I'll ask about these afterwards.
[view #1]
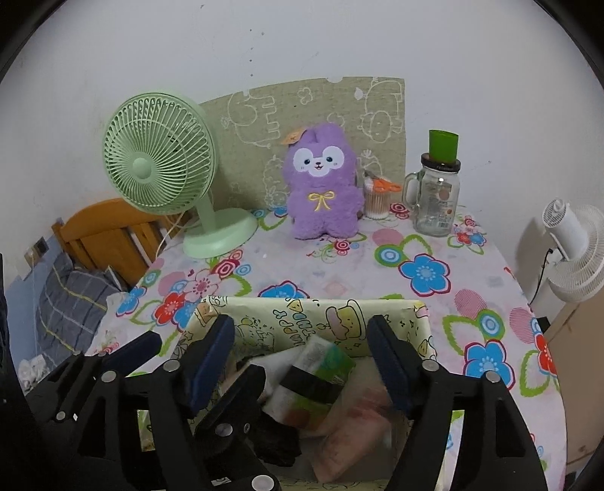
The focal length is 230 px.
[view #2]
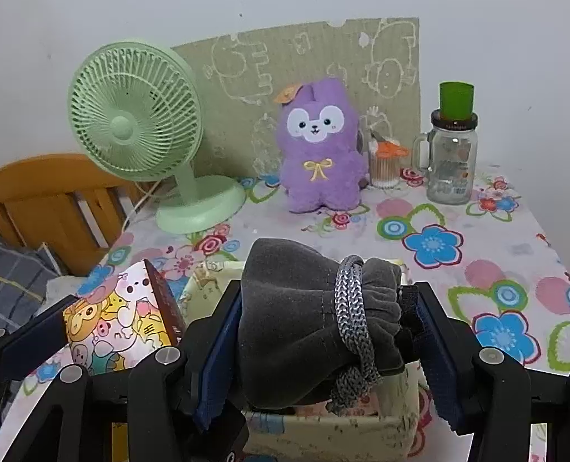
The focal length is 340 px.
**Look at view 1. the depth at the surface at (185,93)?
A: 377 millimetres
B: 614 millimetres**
A: 377 millimetres

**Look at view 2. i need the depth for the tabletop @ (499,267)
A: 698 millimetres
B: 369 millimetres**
B: 369 millimetres

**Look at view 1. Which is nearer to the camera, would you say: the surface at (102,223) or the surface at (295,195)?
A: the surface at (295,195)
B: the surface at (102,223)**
A: the surface at (295,195)

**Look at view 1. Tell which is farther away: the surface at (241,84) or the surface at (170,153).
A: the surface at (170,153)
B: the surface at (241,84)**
B: the surface at (241,84)

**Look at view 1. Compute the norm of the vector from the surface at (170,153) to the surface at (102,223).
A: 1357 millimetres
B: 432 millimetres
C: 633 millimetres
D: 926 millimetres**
C: 633 millimetres

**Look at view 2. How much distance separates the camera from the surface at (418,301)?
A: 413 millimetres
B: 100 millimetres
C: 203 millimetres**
B: 100 millimetres

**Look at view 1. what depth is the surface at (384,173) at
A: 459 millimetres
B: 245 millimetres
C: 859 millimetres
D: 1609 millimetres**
A: 459 millimetres

